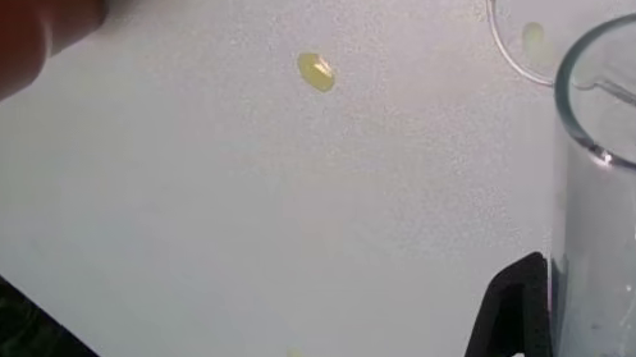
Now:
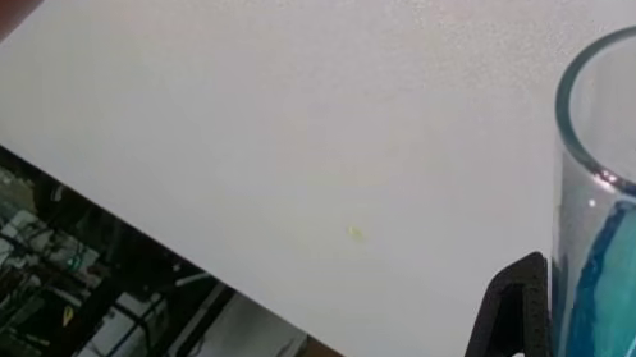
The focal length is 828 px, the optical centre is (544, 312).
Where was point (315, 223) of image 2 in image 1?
[254, 339]
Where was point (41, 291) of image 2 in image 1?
out of view
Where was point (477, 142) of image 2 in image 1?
[426, 267]
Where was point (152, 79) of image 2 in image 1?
[119, 180]
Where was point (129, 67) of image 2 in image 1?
[99, 165]
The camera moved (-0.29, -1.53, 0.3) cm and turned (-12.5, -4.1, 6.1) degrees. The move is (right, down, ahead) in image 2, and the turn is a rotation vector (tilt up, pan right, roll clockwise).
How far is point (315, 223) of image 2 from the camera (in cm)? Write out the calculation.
Match in image 1: (254, 339)
Lens distortion: small
With the camera's turn undone = (254, 339) rotated by (12.5, 4.1, -6.1) degrees = (311, 186)
Shift in y = 186 - 223 = -37 px
Pixels from centre = 186 - 312 = -126 px
Depth = (focal length * move down - pixels from centre * move ahead) / shift = (828 * (-1.53) - (-126) * 0.3) / (-37) = (-1266.84 - (-37.8)) / (-37) = -1229.04 / (-37) = 33.2 cm
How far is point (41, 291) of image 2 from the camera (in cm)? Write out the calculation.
Match in image 1: out of view, so can't triangulate
Depth by eye: about 255.2 cm
